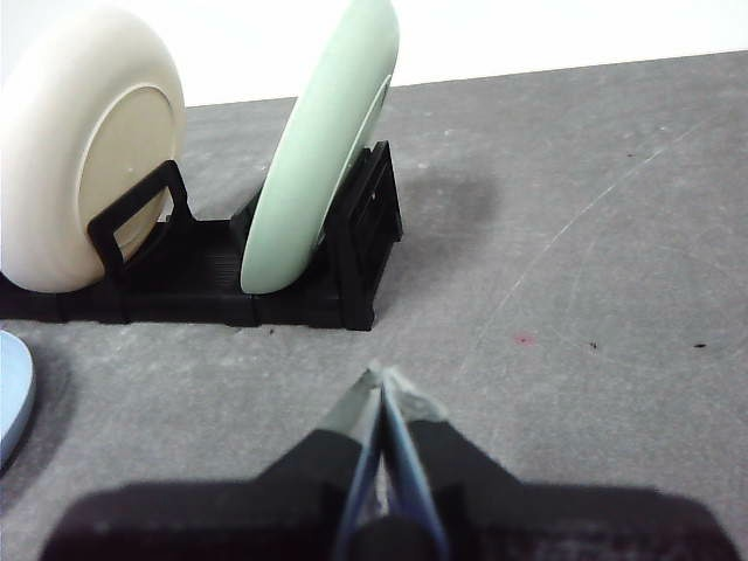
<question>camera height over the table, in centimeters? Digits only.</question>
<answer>21.5</answer>
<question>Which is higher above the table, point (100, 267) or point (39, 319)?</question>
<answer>point (100, 267)</answer>
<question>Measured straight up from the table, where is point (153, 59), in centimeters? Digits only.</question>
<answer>15.2</answer>
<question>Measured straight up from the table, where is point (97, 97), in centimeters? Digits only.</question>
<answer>14.8</answer>
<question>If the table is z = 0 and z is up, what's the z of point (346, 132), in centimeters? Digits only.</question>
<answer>12.7</answer>
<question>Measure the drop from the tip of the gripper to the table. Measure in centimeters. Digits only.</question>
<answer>11.7</answer>
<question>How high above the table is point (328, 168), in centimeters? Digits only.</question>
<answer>11.5</answer>
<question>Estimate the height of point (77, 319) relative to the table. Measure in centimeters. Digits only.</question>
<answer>0.0</answer>
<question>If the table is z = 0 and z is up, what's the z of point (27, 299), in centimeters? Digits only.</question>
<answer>2.0</answer>
